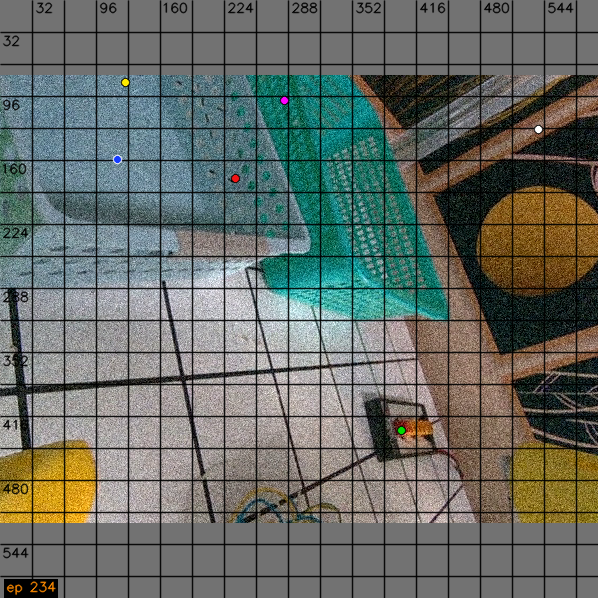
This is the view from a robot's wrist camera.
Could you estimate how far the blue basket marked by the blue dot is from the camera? I'd say 12.1in.
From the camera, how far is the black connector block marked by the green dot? Approximately 18.7in.
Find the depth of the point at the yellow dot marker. It's roughly 13.7in from the lens.
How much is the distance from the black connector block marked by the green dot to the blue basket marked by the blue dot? Around 15.5in, point to point.
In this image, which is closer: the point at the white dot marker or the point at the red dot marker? The point at the red dot marker, I think.
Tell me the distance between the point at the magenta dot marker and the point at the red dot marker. That's roughly 4.1in.
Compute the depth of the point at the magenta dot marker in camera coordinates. I'd estimate 15.6in.
